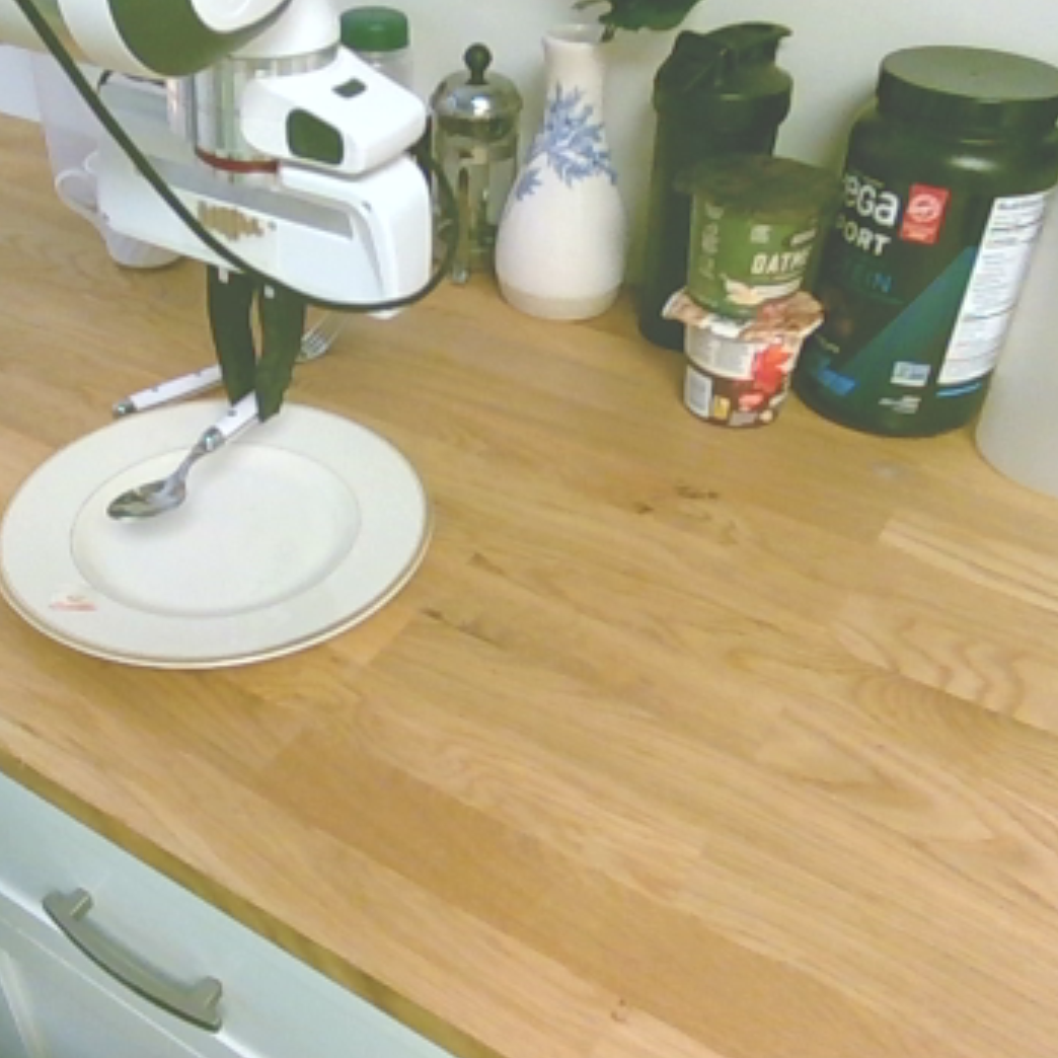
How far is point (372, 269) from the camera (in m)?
0.601
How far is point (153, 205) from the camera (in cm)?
65.3
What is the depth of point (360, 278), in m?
0.608
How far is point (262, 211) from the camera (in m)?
0.618
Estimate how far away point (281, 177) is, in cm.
59.8
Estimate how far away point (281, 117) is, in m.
0.560
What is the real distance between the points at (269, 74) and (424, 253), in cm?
11.6
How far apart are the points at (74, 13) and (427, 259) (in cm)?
21.5
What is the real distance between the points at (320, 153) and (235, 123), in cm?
4.4
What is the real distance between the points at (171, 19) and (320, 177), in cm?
12.8
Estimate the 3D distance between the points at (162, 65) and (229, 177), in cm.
14.0
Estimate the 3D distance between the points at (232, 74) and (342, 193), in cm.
7.3
